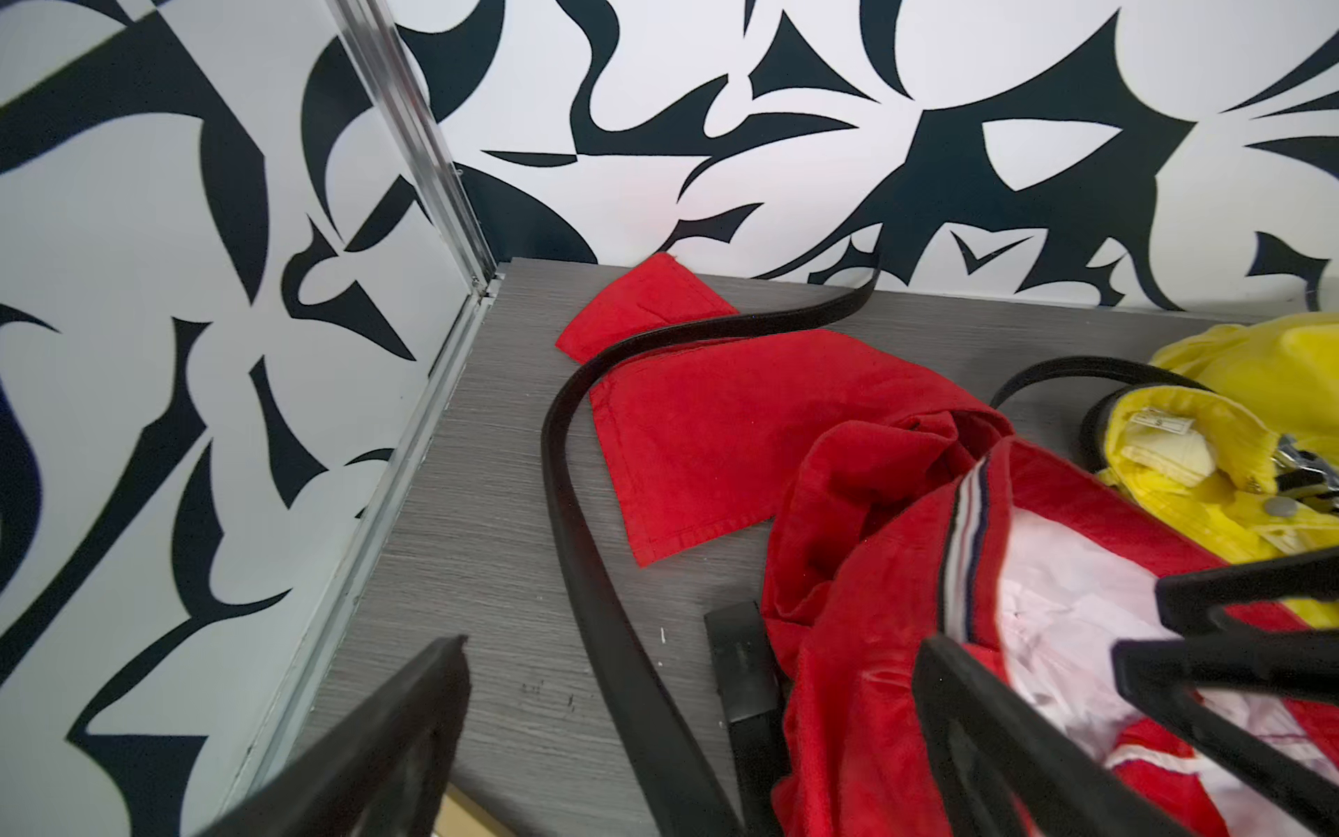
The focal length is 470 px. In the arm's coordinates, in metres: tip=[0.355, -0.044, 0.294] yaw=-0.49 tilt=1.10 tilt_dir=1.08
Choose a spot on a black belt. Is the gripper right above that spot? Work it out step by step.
Black belt: pixel (572, 507)
Where the gripper would land: (685, 739)
Gap right in the picture ~ -0.086 m
Gap up in the picture ~ 0.141 m
Picture right, in the arm's axes = (cos(yaw), sin(yaw)) = (cos(-0.49), sin(-0.49)) = (0.882, -0.471)
Picture up, in the arm's axes = (-sin(yaw), cos(yaw)) = (0.471, 0.882)
Move = gap right * picture right + gap up * picture up = -0.086 * (0.882, -0.471) + 0.141 * (0.471, 0.882) = (-0.009, 0.165) m
Goal = tip + move = (0.355, -0.044) + (-0.009, 0.165) = (0.346, 0.121) m
Length of the move = sqrt((-0.009)**2 + 0.165**2) = 0.165 m
Lined up (within 0.02 m)? 0.165 >= 0.02, so no
